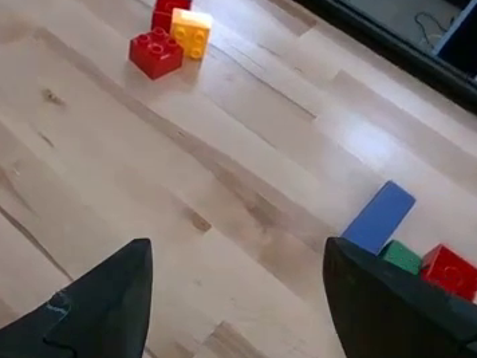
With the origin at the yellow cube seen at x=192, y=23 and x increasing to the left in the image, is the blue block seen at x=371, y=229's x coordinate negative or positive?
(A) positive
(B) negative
B
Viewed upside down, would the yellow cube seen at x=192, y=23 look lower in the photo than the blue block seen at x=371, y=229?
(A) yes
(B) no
A
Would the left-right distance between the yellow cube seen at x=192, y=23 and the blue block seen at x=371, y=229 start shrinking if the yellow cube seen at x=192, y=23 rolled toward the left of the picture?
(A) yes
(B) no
B
